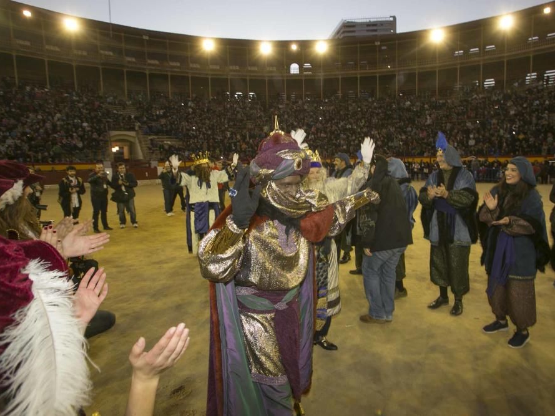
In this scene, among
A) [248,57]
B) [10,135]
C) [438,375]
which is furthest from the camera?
[248,57]

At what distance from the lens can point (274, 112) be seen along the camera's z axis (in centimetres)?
3416

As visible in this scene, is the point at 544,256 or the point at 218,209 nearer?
the point at 544,256

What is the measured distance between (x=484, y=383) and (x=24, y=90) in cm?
3250

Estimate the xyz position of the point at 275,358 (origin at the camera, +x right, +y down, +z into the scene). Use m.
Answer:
(-0.01, 0.97, 2.28)

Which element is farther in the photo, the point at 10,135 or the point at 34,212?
the point at 10,135

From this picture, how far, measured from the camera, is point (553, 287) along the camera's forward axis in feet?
17.0

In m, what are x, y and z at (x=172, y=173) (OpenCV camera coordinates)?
(-3.26, -1.07, 10.95)

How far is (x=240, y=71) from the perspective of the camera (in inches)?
1420

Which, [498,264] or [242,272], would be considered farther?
[498,264]

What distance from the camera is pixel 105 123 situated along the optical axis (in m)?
27.1

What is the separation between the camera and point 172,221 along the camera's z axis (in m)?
11.3

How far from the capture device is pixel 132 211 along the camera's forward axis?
1037 cm

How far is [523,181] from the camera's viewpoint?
138 inches

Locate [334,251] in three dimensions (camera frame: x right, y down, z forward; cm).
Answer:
(59, 45, 363)

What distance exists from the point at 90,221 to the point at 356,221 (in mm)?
3268

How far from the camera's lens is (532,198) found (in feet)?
11.4

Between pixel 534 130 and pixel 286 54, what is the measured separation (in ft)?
78.0

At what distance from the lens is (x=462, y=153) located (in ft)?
84.8

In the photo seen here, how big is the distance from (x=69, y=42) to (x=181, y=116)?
11.0m

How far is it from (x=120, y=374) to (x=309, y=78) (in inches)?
1476

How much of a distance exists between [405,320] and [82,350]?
13.6 ft

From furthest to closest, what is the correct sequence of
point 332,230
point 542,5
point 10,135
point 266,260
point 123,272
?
point 542,5, point 10,135, point 123,272, point 332,230, point 266,260
